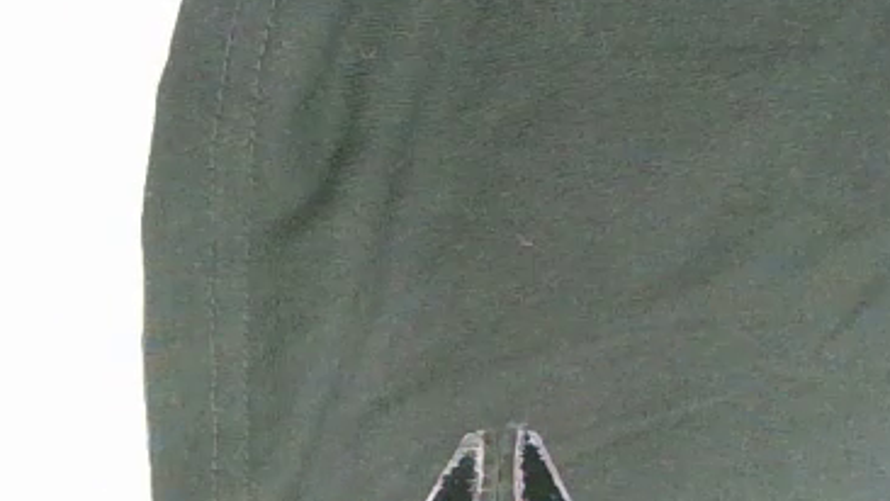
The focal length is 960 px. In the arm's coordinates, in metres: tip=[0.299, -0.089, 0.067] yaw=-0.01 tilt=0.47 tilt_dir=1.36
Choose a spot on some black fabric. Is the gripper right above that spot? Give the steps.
Black fabric: at (769, 127)
Spot straight below the gripper: (474, 314)
Offset right in the image ≈ 0.060 m
Offset up in the image ≈ 0.038 m
Image right, in the arm's axes = (cos(yaw), sin(yaw)) = (cos(-0.01), sin(-0.01)) = (1.000, -0.010)
Image up, in the arm's axes = (-sin(yaw), cos(yaw)) = (0.010, 1.000)
Move = offset right × image right + offset up × image up = 0.060 × (1.000, -0.010) + 0.038 × (0.010, 1.000) = (0.060, 0.037) m
Goal = tip + move = (0.299, -0.089) + (0.060, 0.037) = (0.359, -0.052) m
Distance to move = √(0.060² + 0.037²) = 0.070 m
Lined up (within 0.02 m)? 0.070 ≥ 0.02, so no
